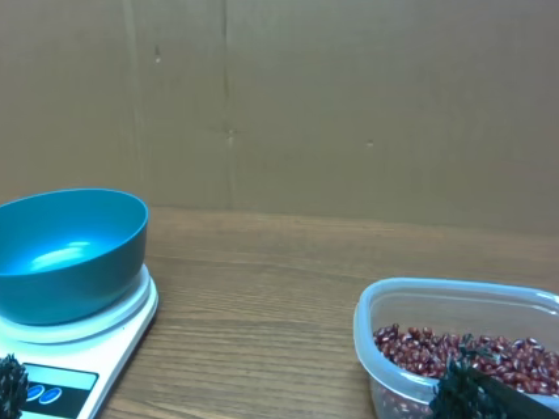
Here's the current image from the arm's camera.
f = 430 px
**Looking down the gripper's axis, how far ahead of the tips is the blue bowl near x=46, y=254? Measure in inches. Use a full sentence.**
Along the tool axis, the blue bowl sits beyond the tool tip by 12.4 inches.

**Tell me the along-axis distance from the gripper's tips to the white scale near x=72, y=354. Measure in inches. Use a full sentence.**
The approach-axis offset between the TCP and the white scale is 7.6 inches.

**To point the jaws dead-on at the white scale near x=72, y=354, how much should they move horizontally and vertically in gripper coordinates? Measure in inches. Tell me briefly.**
Shift 5.1 inches to the left and 6.4 inches down.

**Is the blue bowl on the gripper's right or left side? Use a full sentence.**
Relative to my fingers, the blue bowl is on my left.

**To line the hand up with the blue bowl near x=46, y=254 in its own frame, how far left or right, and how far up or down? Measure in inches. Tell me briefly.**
Shift 7.7 inches to the left and 5.5 inches down.

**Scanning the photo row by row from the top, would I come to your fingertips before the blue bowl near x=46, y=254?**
No.

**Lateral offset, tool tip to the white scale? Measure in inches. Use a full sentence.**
The side-to-side move that centers the gripper on the white scale is 5.1 inches to the left.

